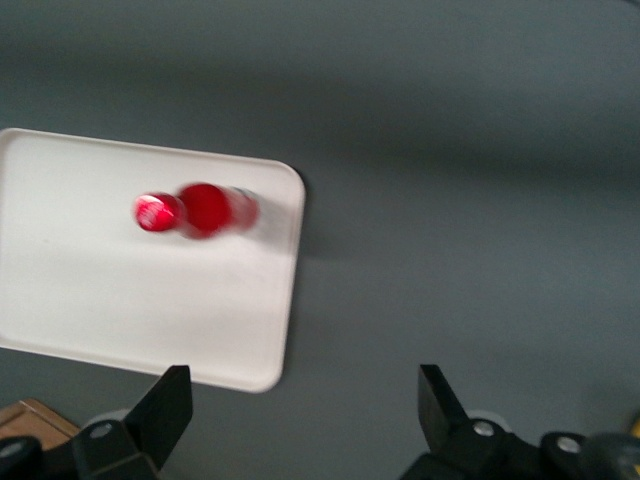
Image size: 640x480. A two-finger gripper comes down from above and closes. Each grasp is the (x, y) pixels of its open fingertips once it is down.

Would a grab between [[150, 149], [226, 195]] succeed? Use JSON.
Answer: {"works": false, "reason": "misses"}

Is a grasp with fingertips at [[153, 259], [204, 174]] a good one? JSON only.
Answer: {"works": true}

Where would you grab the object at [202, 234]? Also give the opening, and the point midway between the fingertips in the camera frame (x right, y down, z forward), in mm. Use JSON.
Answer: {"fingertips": [[185, 246], [187, 181]], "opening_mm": 50, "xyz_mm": [-105, -20, 292]}

